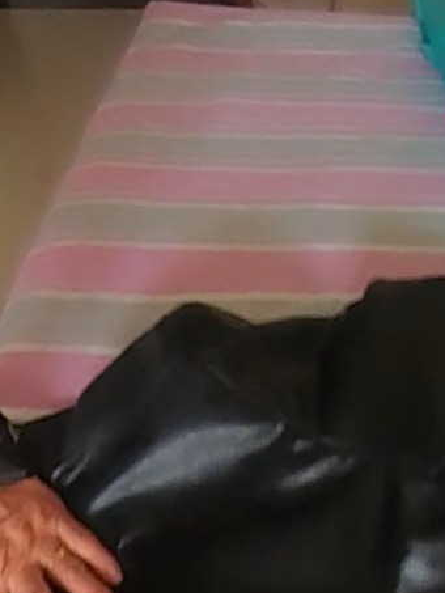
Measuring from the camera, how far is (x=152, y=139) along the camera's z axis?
34.35 inches

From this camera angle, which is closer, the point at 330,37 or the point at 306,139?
the point at 306,139

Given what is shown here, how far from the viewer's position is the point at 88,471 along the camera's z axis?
52.9cm

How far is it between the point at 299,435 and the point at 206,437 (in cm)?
6.4

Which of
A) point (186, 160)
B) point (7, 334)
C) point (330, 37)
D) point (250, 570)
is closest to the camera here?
point (250, 570)

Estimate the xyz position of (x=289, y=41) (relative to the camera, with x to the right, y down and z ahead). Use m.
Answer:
(0.092, -0.332, 0.987)

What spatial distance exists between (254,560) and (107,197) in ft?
1.452

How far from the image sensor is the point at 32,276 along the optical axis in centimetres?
69.3

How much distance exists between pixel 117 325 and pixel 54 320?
2.12 inches

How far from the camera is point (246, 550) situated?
0.456m

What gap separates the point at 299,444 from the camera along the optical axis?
18.98 inches

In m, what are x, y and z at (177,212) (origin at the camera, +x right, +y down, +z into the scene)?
(-0.042, -0.082, 0.754)

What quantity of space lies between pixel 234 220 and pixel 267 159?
107 millimetres

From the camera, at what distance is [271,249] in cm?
69.4

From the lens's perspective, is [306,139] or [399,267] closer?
[399,267]

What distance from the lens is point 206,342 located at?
0.522 m

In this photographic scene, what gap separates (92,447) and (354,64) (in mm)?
628

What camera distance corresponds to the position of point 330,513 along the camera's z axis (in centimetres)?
45.2

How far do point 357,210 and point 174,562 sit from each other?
40.0 centimetres

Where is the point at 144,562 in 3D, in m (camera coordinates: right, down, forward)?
(-0.051, 0.174, 0.475)

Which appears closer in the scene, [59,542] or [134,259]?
[59,542]

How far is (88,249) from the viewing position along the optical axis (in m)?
0.721

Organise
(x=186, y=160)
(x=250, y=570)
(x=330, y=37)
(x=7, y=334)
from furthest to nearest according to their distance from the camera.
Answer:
(x=330, y=37) → (x=186, y=160) → (x=7, y=334) → (x=250, y=570)
